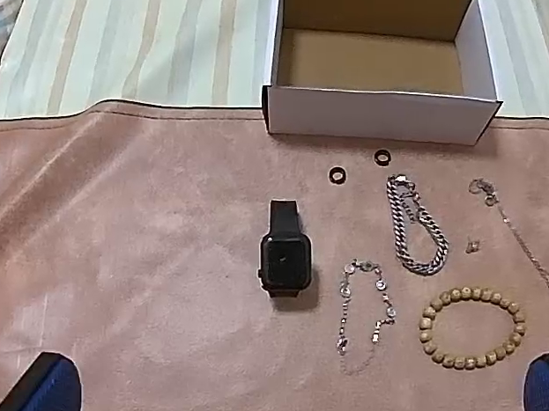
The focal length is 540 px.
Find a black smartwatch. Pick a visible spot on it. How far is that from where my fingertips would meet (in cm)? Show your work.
Where the fingertips would meet: at (298, 339), depth ~ 13.1 cm
Black smartwatch: at (286, 257), depth ~ 36.0 cm
Forward = object depth - fingertip depth = 36.0 - 13.1 = 22.9 cm
Right of the fingertips ~ -0.8 cm
Down from the fingertips ~ 0.5 cm
Distance = sqrt(forward**2 + right**2 + down**2) = sqrt(22.9**2 + (-0.8)**2 + 0.5**2) = 22.9 cm
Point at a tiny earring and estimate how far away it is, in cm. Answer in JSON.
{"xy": [471, 247], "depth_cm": 41.4}
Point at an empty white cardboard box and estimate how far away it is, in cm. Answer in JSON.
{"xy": [379, 112], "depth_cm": 40.9}
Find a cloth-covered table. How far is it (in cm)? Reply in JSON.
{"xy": [137, 305], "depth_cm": 39.0}
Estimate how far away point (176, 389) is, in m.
0.37
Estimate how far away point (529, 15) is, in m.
0.52
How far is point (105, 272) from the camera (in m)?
0.40
